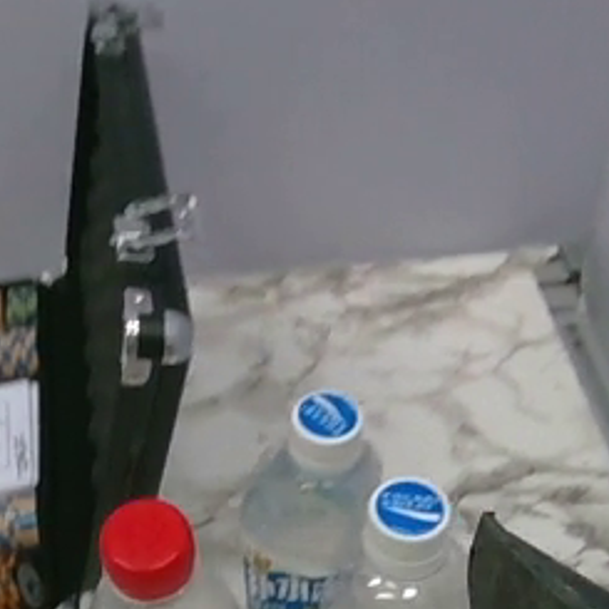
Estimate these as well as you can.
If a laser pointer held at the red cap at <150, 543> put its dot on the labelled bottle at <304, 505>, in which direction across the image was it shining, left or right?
right

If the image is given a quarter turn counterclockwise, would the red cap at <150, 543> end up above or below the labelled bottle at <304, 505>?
below

